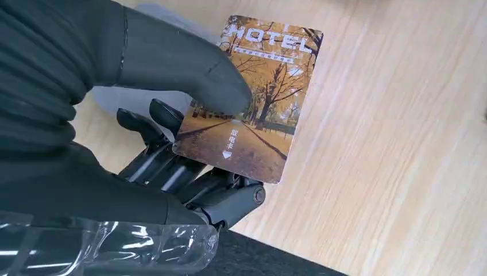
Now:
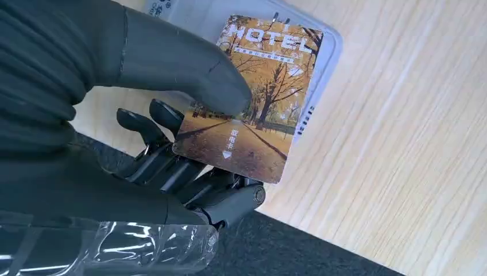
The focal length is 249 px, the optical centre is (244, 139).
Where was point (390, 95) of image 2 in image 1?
[324, 120]
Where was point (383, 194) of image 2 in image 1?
[323, 203]
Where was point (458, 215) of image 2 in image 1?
[383, 219]
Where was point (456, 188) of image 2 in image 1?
[380, 196]
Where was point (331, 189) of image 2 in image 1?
[280, 200]
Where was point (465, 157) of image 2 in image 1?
[384, 171]
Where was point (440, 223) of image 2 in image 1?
[370, 226]
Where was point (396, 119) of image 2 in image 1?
[330, 140]
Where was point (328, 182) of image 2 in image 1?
[277, 194]
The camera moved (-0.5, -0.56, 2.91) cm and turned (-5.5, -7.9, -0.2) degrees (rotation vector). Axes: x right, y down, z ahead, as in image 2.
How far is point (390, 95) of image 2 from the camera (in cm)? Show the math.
In image 1: (324, 120)
Lens distortion: small
Without the rotation = (324, 120) rotated by (5.5, 7.9, 0.2) degrees = (365, 94)
Shift in x = 365 - 390 = -25 px
Pixels from centre = 365 - 244 = 121 px
Depth = (focal length * move right - pixels from centre * move ahead) / shift = (249 * (-0.5) - 121 * 2.91) / (-25) = (-124.5 - 352.11) / (-25) = -476.61 / (-25) = 19.1 cm
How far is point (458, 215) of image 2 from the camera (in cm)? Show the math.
In image 1: (383, 219)
Lens distortion: small
Without the rotation = (383, 219) rotated by (5.5, 7.9, 0.2) degrees = (427, 200)
Shift in x = 427 - 458 = -31 px
Pixels from centre = 427 - 244 = 183 px
Depth = (focal length * move right - pixels from centre * move ahead) / shift = (249 * (-0.5) - 183 * 2.91) / (-31) = (-124.5 - 532.53) / (-31) = -657.03 / (-31) = 21.2 cm
